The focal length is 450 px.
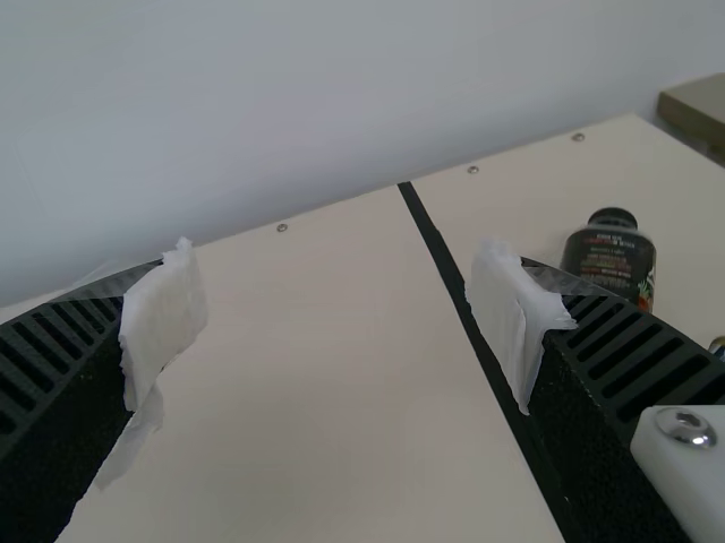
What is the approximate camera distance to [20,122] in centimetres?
50.2

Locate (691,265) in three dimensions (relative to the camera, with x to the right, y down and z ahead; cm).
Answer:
(29.0, -0.5, 39.0)

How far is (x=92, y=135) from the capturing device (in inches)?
20.70

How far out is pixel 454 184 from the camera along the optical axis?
54.6 centimetres

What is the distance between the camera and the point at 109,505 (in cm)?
35.6

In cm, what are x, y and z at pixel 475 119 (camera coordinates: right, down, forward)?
(15.1, -20.5, 59.9)

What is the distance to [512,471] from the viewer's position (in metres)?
0.31

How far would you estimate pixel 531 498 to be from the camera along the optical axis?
0.29 meters

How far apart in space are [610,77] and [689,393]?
660 mm

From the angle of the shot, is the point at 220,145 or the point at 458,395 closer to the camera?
the point at 458,395

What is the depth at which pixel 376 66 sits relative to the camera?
1.752ft

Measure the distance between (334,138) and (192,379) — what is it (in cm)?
34.4

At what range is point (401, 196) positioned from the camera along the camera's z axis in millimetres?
556

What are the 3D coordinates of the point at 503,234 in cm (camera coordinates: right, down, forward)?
(14.7, -3.8, 46.7)

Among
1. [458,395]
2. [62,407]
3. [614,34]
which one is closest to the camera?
[62,407]

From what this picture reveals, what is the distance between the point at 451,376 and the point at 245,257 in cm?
29.7

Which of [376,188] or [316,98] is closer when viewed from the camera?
[316,98]

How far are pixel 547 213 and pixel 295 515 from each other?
37.8 cm

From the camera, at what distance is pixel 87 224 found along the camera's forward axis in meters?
0.60

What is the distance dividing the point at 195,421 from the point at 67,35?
0.41 metres

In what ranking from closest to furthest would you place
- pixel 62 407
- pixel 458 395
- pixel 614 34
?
1. pixel 62 407
2. pixel 458 395
3. pixel 614 34

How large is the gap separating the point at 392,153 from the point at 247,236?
0.23 m

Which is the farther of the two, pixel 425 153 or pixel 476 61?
pixel 425 153
